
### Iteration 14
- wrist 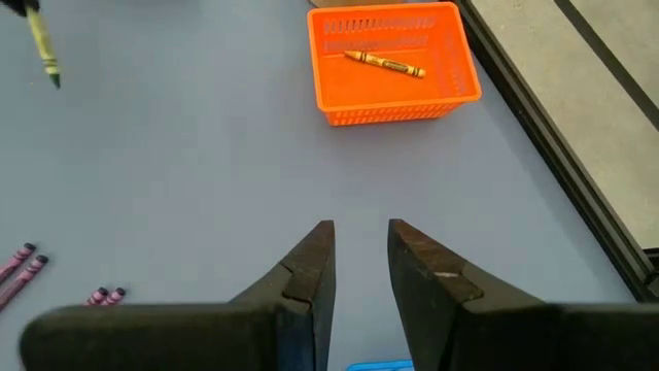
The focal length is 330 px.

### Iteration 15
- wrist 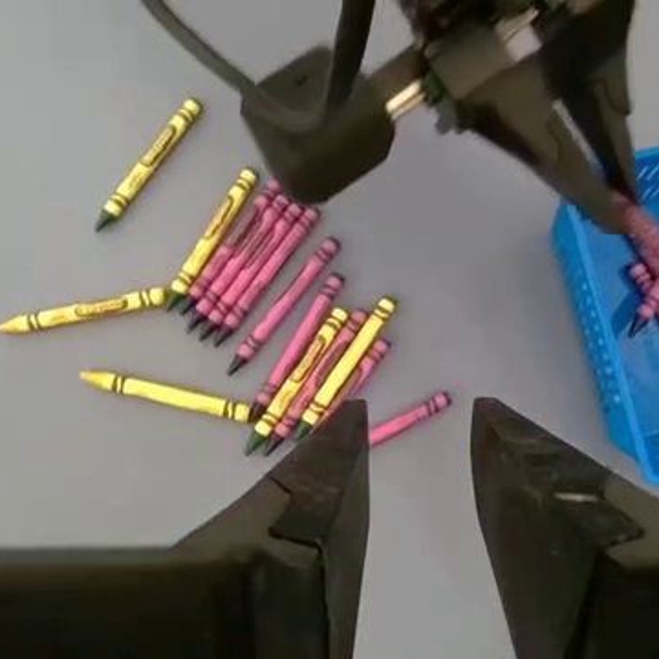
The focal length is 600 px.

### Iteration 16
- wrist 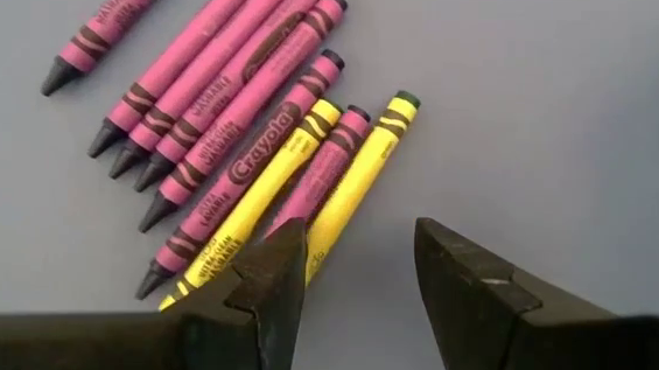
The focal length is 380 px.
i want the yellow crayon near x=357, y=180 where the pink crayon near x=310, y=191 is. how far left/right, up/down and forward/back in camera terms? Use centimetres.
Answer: Left 1.4 cm, down 0.3 cm, back 0.1 cm.
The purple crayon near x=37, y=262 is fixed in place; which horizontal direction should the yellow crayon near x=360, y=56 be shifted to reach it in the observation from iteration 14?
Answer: Left.
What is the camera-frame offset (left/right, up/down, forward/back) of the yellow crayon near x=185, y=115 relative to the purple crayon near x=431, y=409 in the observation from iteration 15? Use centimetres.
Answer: Left 13.4 cm, up 16.0 cm, forward 1.8 cm.
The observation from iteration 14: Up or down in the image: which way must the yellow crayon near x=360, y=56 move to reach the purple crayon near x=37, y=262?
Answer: Down.
